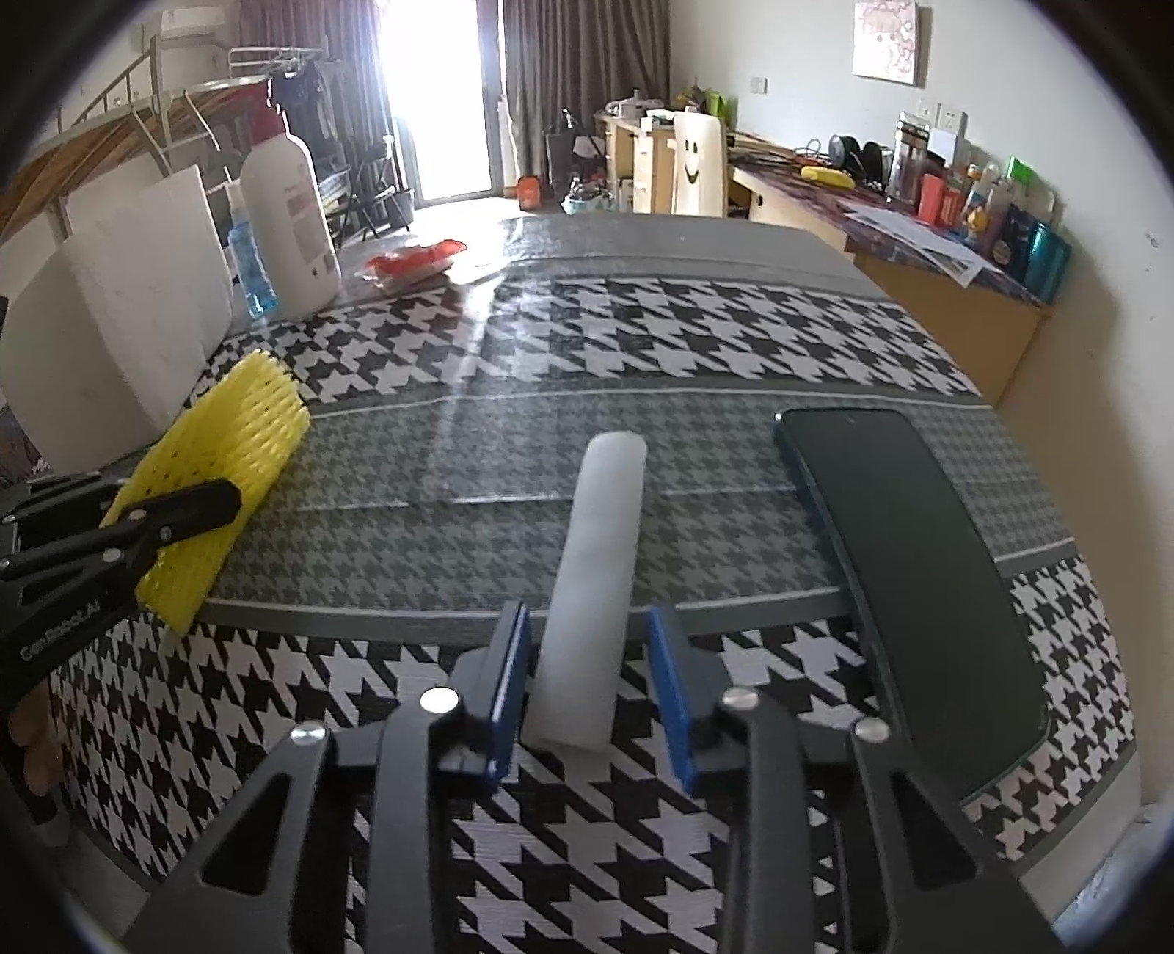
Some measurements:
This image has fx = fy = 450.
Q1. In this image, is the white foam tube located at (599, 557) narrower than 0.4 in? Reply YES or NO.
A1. NO

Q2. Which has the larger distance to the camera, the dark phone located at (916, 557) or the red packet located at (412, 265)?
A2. the red packet

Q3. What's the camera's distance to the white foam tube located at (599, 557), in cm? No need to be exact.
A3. 13 cm

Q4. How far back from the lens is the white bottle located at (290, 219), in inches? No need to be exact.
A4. 8 in

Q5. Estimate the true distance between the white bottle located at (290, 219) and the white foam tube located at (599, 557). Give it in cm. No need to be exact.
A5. 30 cm

